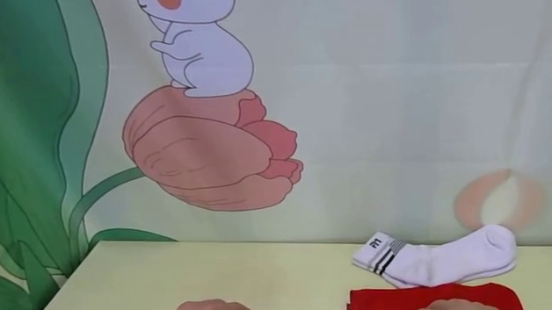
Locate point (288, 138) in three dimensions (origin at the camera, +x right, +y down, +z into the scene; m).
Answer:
(0.018, -0.024, 0.656)

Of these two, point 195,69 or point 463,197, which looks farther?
point 463,197

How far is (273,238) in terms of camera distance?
0.78 m

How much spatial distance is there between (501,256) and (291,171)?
1.131ft

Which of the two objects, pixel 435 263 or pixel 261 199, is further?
pixel 261 199

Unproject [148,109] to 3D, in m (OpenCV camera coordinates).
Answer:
(-0.155, -0.062, 0.666)

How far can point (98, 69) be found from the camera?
644 millimetres

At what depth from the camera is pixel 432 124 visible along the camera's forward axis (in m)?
0.60

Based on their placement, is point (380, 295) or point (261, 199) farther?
point (261, 199)

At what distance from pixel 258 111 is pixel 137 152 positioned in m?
0.19

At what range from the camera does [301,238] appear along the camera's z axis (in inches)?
30.07

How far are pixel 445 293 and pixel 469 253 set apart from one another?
7.9 centimetres

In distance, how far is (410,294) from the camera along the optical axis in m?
0.62

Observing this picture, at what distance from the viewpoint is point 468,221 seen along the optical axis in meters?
0.70

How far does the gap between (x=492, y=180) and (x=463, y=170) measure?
0.05 m

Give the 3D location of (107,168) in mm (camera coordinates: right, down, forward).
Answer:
(-230, 25, 747)

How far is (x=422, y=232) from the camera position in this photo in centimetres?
72.2

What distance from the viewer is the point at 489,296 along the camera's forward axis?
0.60 metres

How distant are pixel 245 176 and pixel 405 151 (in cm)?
23.2

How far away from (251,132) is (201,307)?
0.26 metres

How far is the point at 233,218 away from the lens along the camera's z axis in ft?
2.53
